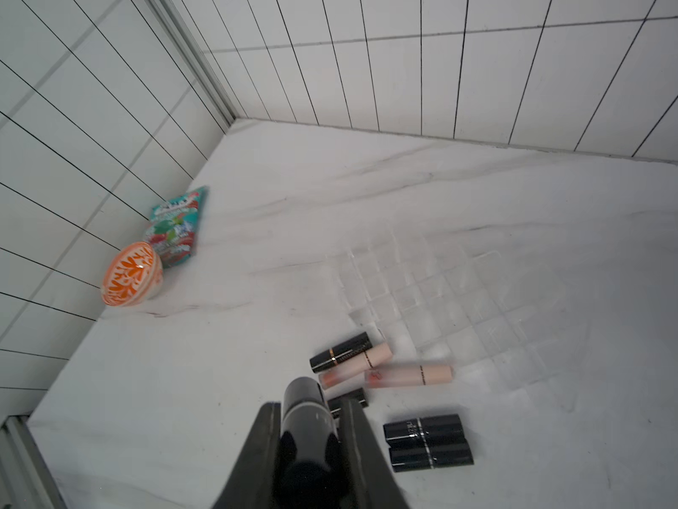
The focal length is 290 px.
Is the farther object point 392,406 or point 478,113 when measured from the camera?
point 478,113

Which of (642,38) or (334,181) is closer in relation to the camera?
(642,38)

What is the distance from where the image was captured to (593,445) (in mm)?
277

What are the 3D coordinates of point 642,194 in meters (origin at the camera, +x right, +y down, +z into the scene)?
(0.339, -0.063, 0.358)

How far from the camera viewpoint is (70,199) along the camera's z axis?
18.21 inches

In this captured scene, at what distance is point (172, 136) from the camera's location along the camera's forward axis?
0.592m

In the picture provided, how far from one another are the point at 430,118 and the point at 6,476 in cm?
88.1

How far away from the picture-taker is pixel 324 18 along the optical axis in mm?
440

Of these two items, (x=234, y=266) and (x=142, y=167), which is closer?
(x=234, y=266)

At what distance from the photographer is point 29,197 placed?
41.4 centimetres

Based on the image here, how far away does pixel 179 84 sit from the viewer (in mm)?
575

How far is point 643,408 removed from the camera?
0.280 m

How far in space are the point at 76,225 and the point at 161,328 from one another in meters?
0.247

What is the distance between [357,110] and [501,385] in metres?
0.462

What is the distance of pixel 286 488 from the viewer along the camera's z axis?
65mm

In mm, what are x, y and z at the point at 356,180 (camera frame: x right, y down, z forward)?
(26, -117, 486)

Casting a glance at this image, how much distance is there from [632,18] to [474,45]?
0.145 meters
